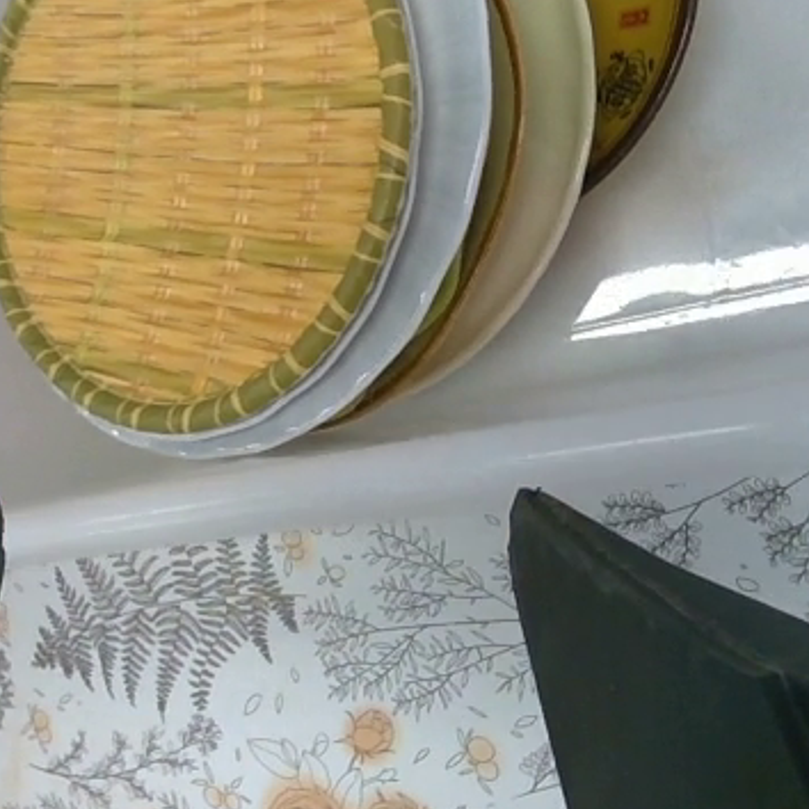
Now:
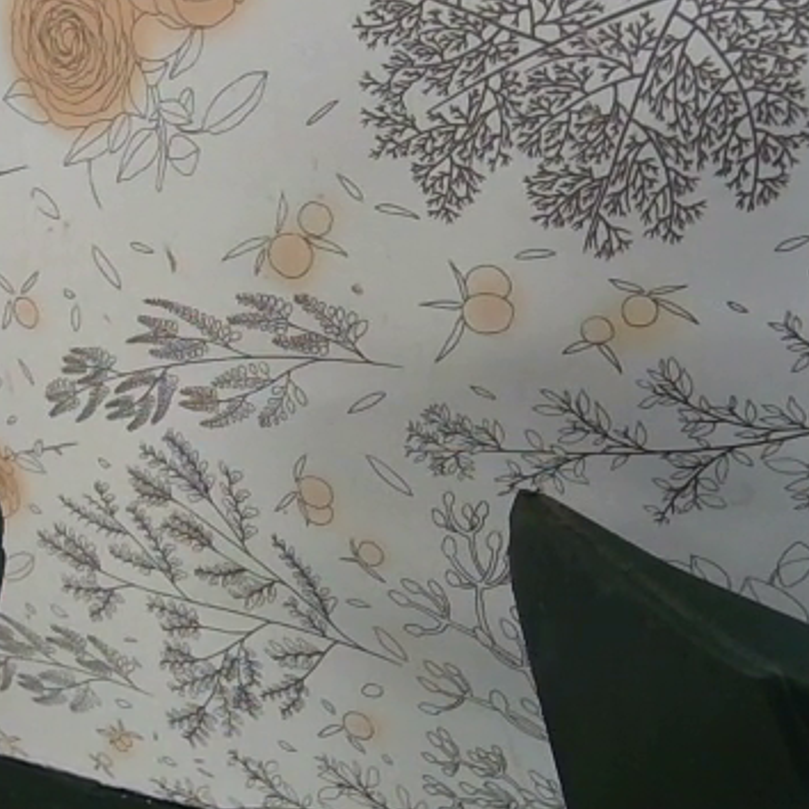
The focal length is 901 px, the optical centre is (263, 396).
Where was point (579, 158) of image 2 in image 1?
out of view
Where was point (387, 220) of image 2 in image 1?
out of view
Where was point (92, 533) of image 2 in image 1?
out of view
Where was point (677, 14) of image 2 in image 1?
out of view
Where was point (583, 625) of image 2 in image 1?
on the gripper
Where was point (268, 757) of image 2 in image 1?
out of view
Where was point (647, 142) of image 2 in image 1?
out of view
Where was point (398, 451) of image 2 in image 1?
out of view
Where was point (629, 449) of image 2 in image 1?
out of view
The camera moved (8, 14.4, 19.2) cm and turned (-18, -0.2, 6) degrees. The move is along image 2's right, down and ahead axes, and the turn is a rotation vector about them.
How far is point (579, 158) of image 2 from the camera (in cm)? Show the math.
In image 1: out of view, so can't triangulate
Estimated depth ≈ 17.1 cm
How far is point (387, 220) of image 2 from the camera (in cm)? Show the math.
In image 1: out of view, so can't triangulate
Estimated depth ≈ 19.4 cm
